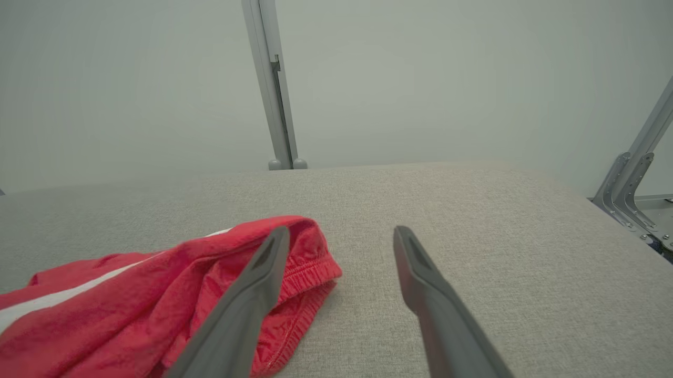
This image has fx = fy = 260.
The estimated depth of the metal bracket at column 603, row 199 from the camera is 30.6 in.
